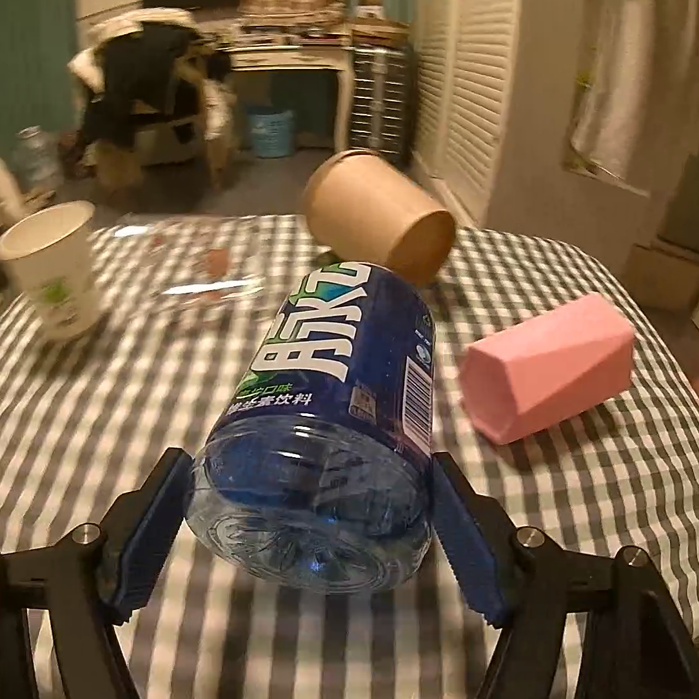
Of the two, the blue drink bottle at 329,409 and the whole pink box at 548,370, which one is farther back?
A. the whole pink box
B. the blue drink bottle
A. the whole pink box
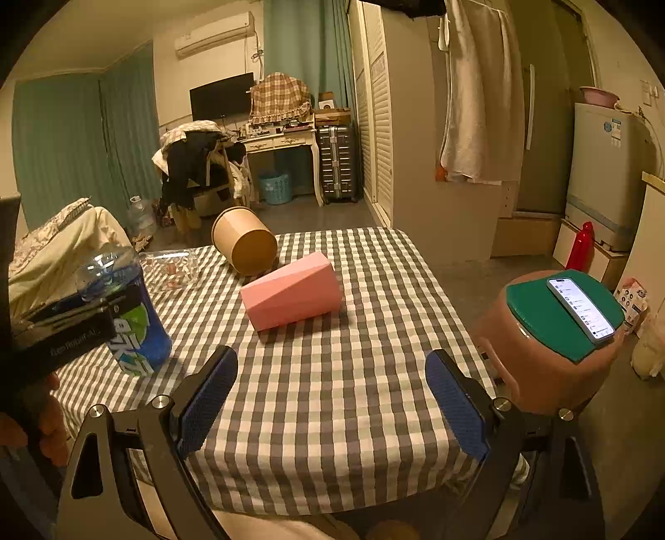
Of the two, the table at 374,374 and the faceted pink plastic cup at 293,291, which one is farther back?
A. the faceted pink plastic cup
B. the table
A. the faceted pink plastic cup
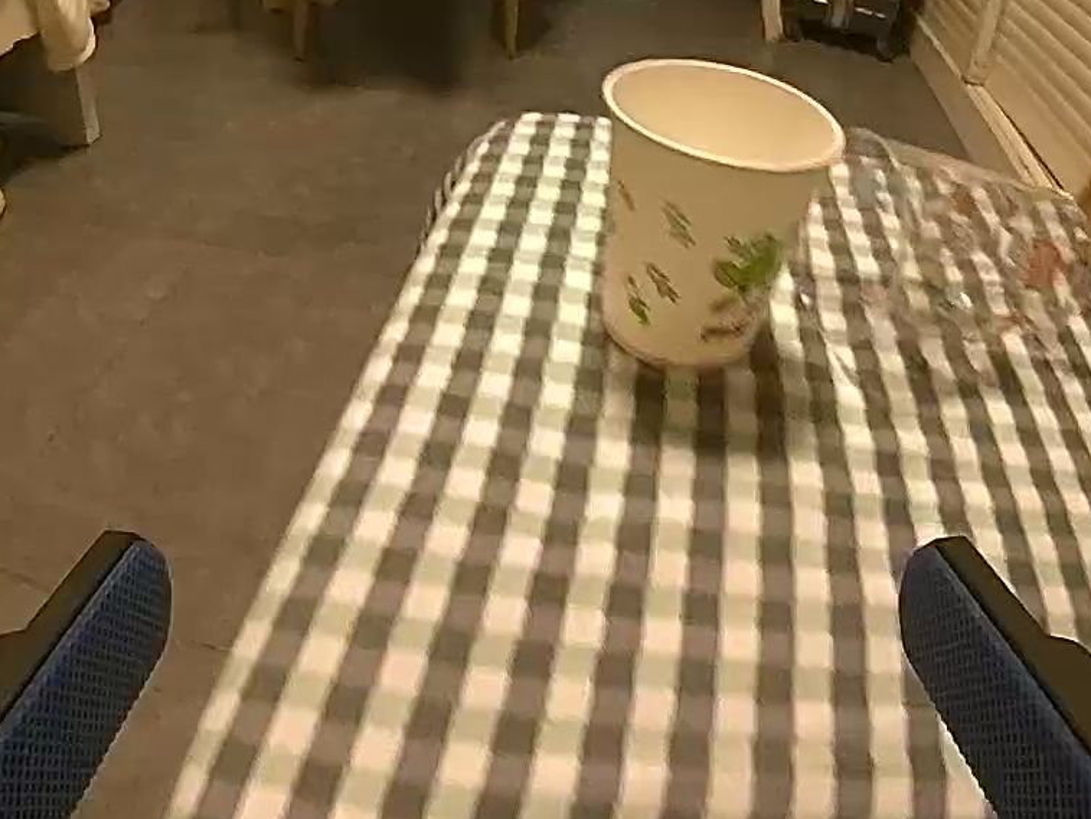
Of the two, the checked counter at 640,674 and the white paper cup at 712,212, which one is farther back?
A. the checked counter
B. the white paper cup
B. the white paper cup
